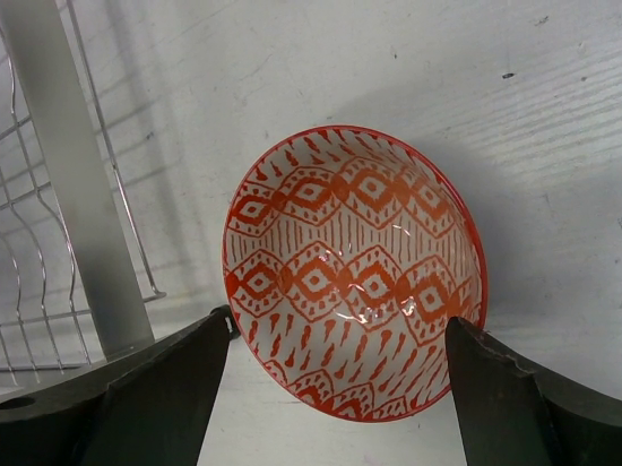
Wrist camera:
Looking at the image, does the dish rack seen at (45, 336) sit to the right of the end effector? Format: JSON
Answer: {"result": false}
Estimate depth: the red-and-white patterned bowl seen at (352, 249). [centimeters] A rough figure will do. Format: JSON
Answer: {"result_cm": 22}
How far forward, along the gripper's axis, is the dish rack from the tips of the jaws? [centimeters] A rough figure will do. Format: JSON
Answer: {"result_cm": 13}
